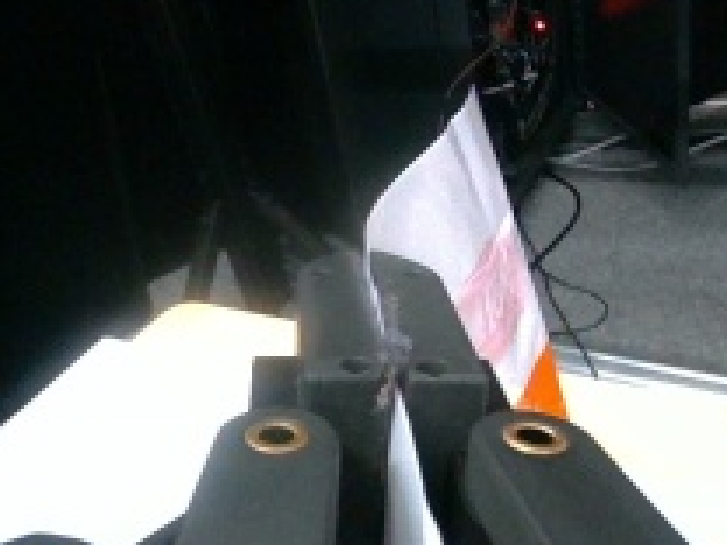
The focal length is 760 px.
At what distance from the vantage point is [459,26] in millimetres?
1606

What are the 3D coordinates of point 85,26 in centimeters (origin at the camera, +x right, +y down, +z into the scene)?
(-46.2, -41.0, 122.4)

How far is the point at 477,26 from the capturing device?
5.634ft

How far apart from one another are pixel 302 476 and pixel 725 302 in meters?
1.518

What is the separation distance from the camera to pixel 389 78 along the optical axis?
144.0cm

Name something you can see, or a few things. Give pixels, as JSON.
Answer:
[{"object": "packet", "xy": [463, 239]}]

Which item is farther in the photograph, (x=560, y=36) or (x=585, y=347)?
(x=560, y=36)

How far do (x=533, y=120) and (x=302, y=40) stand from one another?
31.79 inches

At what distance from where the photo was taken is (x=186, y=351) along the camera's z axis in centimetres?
55.0

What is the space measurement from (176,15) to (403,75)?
445 mm

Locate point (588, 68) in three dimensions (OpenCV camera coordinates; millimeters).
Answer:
(574, -527, 2032)

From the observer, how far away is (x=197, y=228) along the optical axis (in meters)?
1.491

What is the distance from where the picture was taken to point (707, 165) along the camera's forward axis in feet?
6.020

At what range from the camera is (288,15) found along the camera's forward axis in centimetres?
126.0

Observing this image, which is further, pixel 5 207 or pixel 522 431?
pixel 5 207

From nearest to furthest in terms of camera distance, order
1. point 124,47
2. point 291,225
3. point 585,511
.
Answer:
point 585,511, point 124,47, point 291,225

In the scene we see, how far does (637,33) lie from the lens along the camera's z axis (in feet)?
5.562

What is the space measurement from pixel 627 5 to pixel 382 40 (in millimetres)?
626
